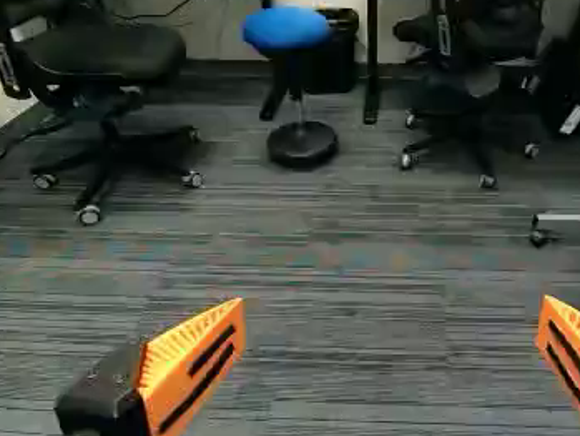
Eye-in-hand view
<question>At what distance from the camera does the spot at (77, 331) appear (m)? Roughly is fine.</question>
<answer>1.3 meters</answer>
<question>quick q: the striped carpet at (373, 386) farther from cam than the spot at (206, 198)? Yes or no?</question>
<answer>No</answer>
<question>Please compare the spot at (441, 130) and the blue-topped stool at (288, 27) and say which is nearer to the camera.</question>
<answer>The blue-topped stool at (288, 27)</answer>
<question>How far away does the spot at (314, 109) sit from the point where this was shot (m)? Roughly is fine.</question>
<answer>2.2 meters</answer>
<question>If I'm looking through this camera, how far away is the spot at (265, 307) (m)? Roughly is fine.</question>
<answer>1.2 meters</answer>
